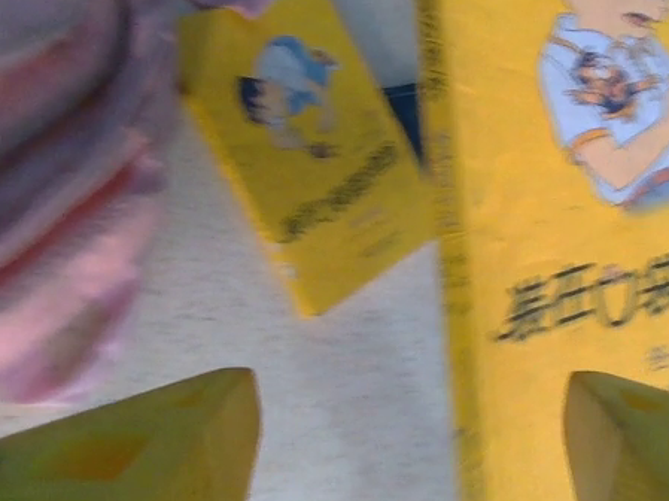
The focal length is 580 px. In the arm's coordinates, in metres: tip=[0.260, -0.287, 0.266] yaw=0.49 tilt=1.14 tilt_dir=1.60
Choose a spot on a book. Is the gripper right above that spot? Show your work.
Book: pixel (641, 130)
Going straight down, the gripper lands at: (19, 449)
Offset right in the image ~ 0.080 m
Offset up in the image ~ 0.081 m
Image right, in the arm's axes = (cos(yaw), sin(yaw)) = (cos(0.49), sin(0.49)) = (0.882, 0.471)
Image up, in the arm's axes = (-sin(yaw), cos(yaw)) = (-0.471, 0.882)
Move = offset right * image right + offset up * image up = 0.080 * (0.882, 0.471) + 0.081 * (-0.471, 0.882) = (0.032, 0.109) m
Goal = tip + move = (0.260, -0.287) + (0.032, 0.109) = (0.292, -0.178) m
Distance to move = sqrt(0.032**2 + 0.109**2) = 0.114 m
Lined up (within 0.02 m)? 0.114 >= 0.02, so no
